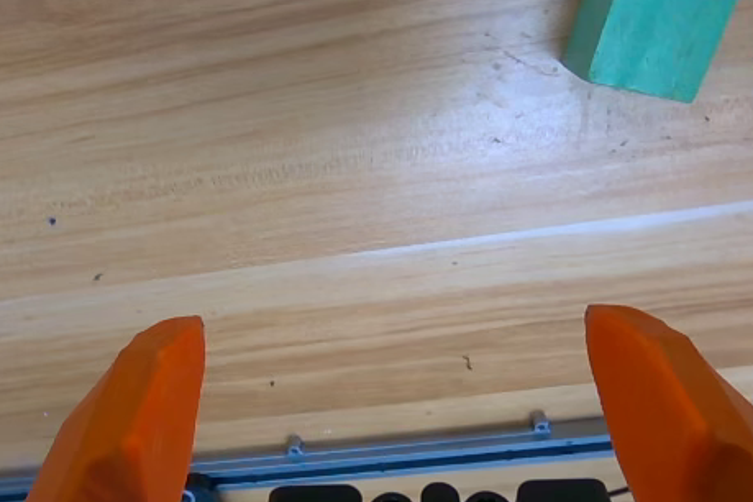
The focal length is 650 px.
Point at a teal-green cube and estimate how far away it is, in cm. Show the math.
Position in the image: (650, 22)
Opposite edges: (578, 13), (718, 43)
Size in the image = √((718 - 578)² + (43 - 13)²) = 143 px
True size ≈ 5.1 cm
Distance from the camera = focal length × true size / size in the image = 650 × 5.1 / 143 = 23.2 cm
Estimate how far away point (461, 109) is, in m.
0.275
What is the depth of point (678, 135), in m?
0.275
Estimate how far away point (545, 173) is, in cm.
28.6
